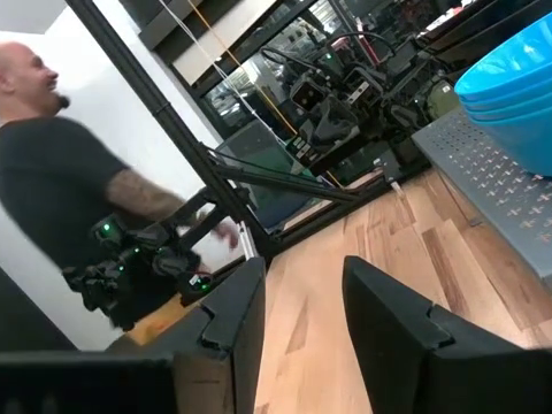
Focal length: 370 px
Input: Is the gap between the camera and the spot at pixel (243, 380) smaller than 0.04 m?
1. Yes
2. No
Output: 2
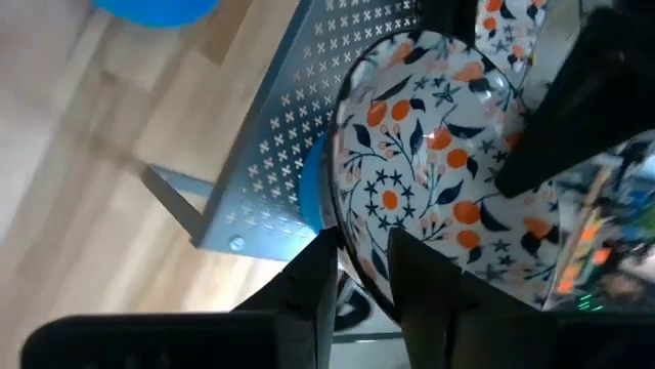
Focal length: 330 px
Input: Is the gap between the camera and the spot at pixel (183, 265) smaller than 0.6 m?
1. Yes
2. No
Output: 1
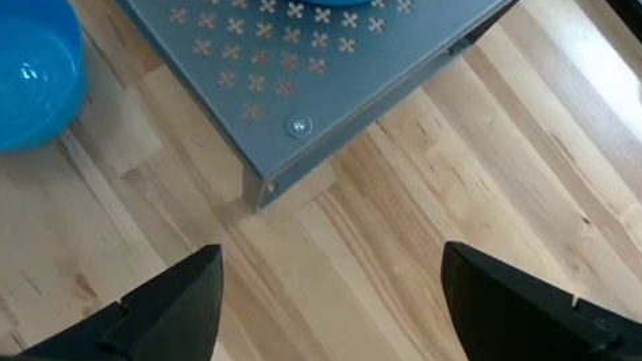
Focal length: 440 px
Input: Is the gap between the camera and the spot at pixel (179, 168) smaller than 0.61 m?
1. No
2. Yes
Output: 2
